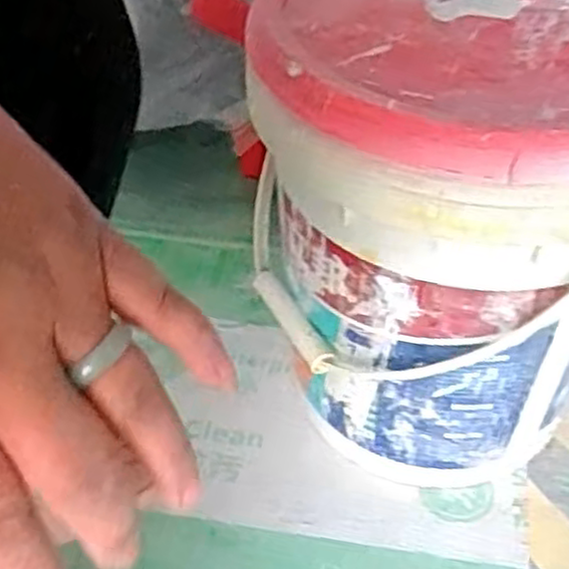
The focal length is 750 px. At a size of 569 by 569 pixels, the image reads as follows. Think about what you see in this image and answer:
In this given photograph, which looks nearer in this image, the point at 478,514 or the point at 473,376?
the point at 473,376

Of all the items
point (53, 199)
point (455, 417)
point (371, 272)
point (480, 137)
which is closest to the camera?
point (53, 199)

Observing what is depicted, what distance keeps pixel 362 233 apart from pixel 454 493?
11.42 inches

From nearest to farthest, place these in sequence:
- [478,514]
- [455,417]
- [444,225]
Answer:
[444,225] < [455,417] < [478,514]

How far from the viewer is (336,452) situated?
2.132ft

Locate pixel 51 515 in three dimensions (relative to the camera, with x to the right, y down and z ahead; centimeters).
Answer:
(-5.9, 5.9, 19.2)

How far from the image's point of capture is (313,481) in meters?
0.63

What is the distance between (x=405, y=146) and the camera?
0.38 metres

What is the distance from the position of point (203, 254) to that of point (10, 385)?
0.63 meters

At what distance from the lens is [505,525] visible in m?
0.59

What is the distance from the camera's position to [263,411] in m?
0.68

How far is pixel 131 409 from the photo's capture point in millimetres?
203

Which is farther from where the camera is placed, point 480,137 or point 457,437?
point 457,437

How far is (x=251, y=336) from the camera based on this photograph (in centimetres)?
73.9

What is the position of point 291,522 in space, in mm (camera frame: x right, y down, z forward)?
(6, 194, 602)

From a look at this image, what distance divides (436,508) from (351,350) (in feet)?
0.59

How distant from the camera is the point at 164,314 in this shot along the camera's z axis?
212mm

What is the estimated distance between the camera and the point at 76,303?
0.637 ft

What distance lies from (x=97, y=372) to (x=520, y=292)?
1.004 feet

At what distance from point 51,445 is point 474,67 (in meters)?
0.34

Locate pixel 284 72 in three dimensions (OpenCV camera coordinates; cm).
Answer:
(0.0, -11.4, 41.3)

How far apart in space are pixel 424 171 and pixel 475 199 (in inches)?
1.20

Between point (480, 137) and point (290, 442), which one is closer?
point (480, 137)
